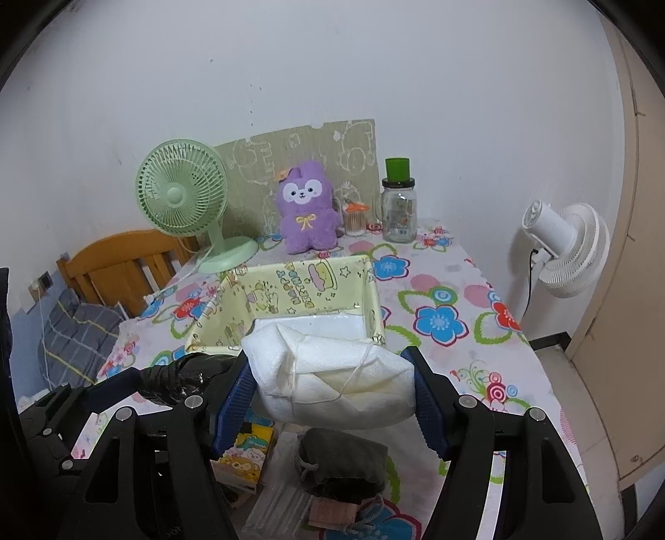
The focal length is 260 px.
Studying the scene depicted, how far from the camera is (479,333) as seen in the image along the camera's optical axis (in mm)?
309

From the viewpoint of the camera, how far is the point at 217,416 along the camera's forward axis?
0.217 ft

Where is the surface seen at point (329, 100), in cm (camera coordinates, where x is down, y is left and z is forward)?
(-44.5, 0.2, 50.5)

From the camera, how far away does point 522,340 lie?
280 millimetres

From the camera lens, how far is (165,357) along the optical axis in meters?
0.348

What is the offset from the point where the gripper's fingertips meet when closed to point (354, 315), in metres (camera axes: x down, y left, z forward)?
(0.009, -0.034, 0.235)

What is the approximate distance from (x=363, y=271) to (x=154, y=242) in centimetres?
72.3

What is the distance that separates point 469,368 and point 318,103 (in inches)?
24.66

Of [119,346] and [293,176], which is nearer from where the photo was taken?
[119,346]

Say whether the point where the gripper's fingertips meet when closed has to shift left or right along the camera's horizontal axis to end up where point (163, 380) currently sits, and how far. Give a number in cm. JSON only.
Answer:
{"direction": "left", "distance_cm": 9.5}

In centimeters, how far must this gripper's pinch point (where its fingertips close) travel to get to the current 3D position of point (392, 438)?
15.9

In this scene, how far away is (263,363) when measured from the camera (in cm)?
9.5

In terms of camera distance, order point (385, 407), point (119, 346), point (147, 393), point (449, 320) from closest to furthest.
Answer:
1. point (385, 407)
2. point (147, 393)
3. point (449, 320)
4. point (119, 346)

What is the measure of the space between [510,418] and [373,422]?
5.5cm

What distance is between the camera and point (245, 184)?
24.84 inches

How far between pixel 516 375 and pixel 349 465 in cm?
23.3

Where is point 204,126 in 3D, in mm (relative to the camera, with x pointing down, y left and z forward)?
(-426, 340, 531)

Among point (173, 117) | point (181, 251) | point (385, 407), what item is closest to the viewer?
point (385, 407)

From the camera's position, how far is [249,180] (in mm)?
625

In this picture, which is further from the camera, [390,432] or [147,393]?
[390,432]

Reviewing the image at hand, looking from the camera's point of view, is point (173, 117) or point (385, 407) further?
point (173, 117)

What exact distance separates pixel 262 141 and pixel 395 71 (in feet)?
1.267

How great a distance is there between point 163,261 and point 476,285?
0.887m

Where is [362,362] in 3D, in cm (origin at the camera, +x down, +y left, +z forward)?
(3.1, -1.3, 9.9)

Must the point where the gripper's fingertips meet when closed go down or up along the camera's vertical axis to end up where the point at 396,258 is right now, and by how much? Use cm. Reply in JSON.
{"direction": "up", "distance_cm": 8.9}

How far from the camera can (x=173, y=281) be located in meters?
0.564

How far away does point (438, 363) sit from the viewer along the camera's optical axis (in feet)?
0.933
